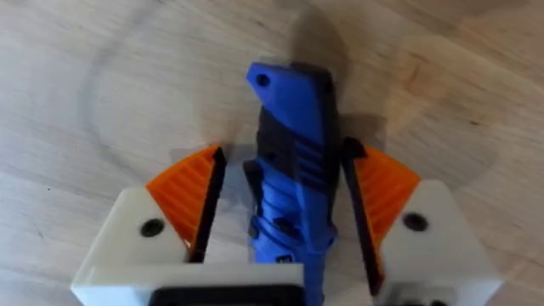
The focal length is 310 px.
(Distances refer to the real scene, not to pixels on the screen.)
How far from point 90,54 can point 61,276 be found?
17.8 centimetres

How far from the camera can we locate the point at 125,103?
19.7cm

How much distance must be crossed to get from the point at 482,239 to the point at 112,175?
0.947ft

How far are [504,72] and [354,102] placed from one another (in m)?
0.100

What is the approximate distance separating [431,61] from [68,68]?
22.5 centimetres

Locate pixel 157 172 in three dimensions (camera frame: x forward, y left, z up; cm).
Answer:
(21.6, 8.2, -1.6)

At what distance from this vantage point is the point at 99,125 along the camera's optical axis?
20.2 cm

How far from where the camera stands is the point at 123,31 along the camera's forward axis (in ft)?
0.597

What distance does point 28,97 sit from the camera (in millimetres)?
193

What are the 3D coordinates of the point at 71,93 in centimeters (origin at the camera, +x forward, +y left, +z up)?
(19.4, 12.7, 3.4)

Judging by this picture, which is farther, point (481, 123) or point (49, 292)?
point (49, 292)

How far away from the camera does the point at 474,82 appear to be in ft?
0.669

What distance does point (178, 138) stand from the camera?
20.8cm

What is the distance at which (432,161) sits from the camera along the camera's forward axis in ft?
0.735

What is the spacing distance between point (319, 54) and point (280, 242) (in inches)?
4.73

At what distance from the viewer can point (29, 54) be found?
0.184 metres

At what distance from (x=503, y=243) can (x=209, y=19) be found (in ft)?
0.927

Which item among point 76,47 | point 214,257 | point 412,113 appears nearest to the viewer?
point 76,47

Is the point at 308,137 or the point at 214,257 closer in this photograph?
the point at 308,137

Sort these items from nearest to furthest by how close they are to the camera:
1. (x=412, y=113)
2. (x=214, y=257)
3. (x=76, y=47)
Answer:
1. (x=76, y=47)
2. (x=412, y=113)
3. (x=214, y=257)

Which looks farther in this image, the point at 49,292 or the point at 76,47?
the point at 49,292

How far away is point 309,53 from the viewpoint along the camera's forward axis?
19.2 centimetres

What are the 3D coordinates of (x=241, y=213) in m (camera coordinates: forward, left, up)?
(0.232, 0.025, -0.049)
